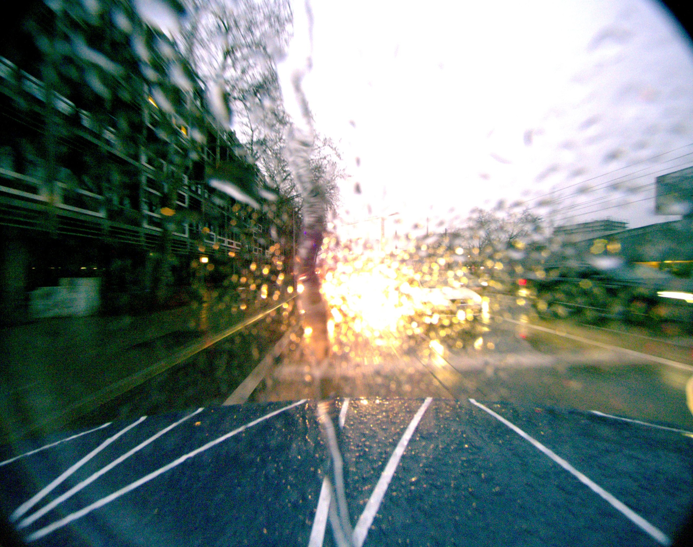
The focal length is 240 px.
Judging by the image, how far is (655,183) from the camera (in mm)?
31458

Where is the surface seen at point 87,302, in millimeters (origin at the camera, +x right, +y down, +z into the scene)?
(-8914, 890, 8330)

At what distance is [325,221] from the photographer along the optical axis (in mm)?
33162

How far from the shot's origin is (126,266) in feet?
69.3

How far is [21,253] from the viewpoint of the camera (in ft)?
34.4

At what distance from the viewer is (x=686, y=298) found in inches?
206

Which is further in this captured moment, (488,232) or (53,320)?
(488,232)

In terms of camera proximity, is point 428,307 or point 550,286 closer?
point 428,307

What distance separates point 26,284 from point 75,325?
264 inches

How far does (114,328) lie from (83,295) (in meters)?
2.46

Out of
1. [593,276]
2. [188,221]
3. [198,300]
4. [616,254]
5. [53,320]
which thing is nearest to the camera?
[593,276]

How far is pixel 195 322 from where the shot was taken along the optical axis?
7941 mm

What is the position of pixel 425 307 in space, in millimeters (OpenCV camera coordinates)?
(2452, 974, 7714)

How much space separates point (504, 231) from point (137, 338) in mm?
81123

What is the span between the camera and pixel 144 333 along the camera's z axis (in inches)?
257

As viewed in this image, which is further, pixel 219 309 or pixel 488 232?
pixel 488 232

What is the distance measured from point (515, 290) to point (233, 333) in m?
17.8

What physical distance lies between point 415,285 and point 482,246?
6676 centimetres

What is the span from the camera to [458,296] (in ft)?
25.4

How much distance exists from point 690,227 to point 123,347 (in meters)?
50.8

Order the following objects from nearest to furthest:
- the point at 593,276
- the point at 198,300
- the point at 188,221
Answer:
1. the point at 593,276
2. the point at 198,300
3. the point at 188,221

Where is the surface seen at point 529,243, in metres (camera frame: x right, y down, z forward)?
(52.15, -9.38, 69.98)

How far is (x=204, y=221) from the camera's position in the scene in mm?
25764
